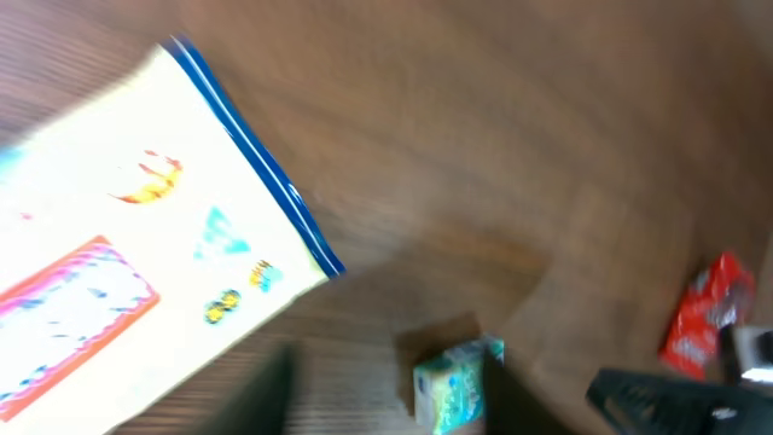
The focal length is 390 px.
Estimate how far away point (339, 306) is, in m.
0.253
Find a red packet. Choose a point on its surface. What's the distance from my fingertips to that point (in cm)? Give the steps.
Where the fingertips would meet: at (383, 357), depth ~ 9.5 cm
Red packet: at (715, 303), depth ~ 49.3 cm
Forward = object depth - fingertip depth = 49.3 - 9.5 = 39.8 cm
Right of the fingertips ~ 41.8 cm
Down from the fingertips ~ 7.5 cm
Total distance = sqrt(forward**2 + right**2 + down**2) = sqrt(39.8**2 + 41.8**2 + 7.5**2) = 58.2 cm
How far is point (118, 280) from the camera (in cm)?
16.2
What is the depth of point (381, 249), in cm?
26.4
